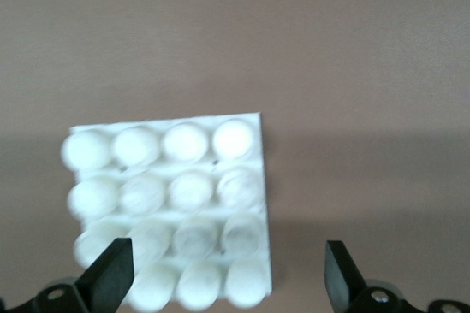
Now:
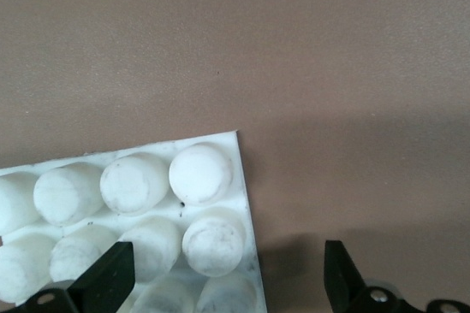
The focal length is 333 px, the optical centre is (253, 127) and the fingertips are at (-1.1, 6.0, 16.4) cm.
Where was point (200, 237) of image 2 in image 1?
[232, 183]
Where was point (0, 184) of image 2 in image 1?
[88, 136]
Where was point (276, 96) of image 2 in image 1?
[289, 91]
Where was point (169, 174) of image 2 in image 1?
[213, 138]
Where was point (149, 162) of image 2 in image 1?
[197, 129]
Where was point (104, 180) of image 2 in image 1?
[167, 137]
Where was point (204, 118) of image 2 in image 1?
[237, 101]
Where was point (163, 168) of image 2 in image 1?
[206, 134]
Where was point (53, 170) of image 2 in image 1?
[127, 129]
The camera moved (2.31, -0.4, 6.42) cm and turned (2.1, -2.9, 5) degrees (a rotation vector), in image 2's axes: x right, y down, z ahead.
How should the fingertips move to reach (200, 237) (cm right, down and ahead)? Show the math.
Match in image 1: (232, 183)
Lens distortion: small
Without the rotation = (232, 183) rotated by (-2.1, 2.9, -5) degrees = (254, 196)
Parallax in x = 254 - 200 = 54 px
Pixels from centre = 254 - 253 = 1 px
Depth = (focal length * move right - pixels from centre * move ahead) / parallax = (333 * 2.31 - 1 * 6.42) / 54 = (769.23 - 6.42) / 54 = 762.81 / 54 = 14.1 cm
Right of the camera = (x - centre x) * depth / focal length = (200 - 253) * 14.1 / 333 = -2.2 cm
Down from the camera = (y - centre y) * depth / focal length = (237 - 127) * 14.1 / 333 = 4.7 cm
Offset = (right, down, depth) - fingertips = (-2.2, 4.7, 14.1) - (-1.1, 6.0, 16.4) = (-1.1, -1.3, -2.3) cm
Would the fingertips close on that exact spot? maybe
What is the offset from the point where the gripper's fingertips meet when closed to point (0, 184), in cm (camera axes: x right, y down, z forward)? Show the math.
Match in image 1: (88, 136)
Lens distortion: small
Without the rotation = (88, 136) rotated by (-2.1, 2.9, -5) degrees = (110, 161)
Parallax in x = 110 - 0 = 110 px
Pixels from centre = 110 - 253 = -143 px
Depth = (focal length * move right - pixels from centre * move ahead) / parallax = (333 * 2.31 - (-143) * 6.42) / 110 = (769.23 - (-918.06)) / 110 = 1687.29 / 110 = 15.3 cm
Right of the camera ~ -11.8 cm
Down from the camera ~ 2.7 cm
Offset = (right, down, depth) - fingertips = (-11.8, 2.7, 15.3) - (-1.1, 6.0, 16.4) = (-10.7, -3.3, -1.1) cm
Would the fingertips close on that exact spot? no
